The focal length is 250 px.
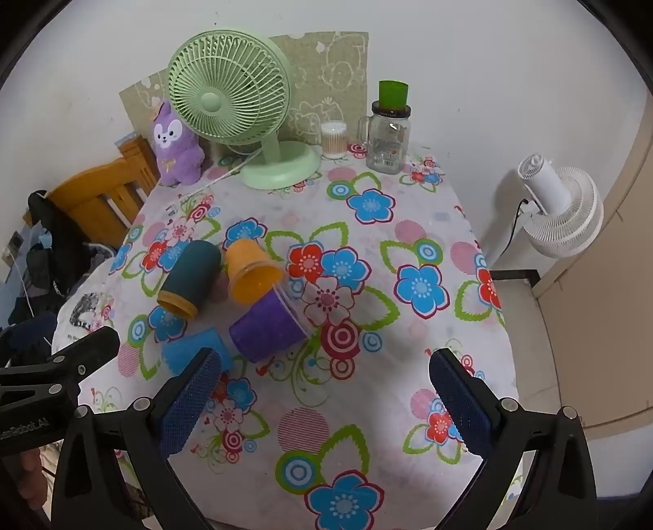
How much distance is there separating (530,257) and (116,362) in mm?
1555

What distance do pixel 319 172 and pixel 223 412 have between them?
45.6 cm

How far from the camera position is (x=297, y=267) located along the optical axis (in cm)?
36.1

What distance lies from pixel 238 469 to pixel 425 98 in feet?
2.45

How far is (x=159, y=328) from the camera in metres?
0.32

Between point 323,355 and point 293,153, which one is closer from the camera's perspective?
point 323,355

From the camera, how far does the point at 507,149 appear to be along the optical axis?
1.643 ft

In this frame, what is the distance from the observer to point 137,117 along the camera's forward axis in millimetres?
409

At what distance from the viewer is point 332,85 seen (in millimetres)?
420

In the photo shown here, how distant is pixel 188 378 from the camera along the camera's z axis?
0.266ft

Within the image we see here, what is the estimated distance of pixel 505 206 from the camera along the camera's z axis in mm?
682

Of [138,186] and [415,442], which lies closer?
[415,442]

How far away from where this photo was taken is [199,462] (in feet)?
0.72

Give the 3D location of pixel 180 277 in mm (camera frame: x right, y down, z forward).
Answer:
(-194, -1, 299)

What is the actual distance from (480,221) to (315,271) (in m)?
0.72

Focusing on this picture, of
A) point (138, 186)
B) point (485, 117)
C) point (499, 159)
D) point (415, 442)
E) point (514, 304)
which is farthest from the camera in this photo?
point (514, 304)

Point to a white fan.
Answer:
(559, 212)

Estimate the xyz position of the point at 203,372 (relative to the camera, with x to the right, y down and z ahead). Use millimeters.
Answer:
(-51, 39, 91)
